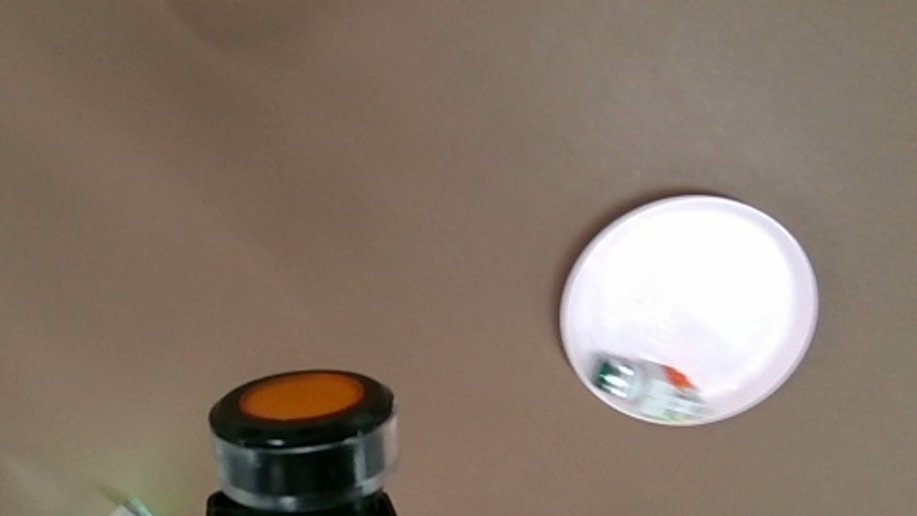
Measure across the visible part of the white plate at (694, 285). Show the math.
Physical span ≈ 18.8 cm
Edge pixels: (562, 310), (816, 310)
Span in the image = 816 - 562 = 254 px
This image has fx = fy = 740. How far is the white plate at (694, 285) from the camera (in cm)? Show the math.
Distance = focal length * physical span / span in the image = 740 * 18.8 / 254 = 54.8 cm
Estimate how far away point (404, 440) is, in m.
0.645
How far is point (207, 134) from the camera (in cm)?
58.2
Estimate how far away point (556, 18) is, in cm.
52.4
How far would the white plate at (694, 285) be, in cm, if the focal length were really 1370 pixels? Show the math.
Distance = focal length * physical span / span in the image = 1370 * 18.8 / 254 = 101.4 cm
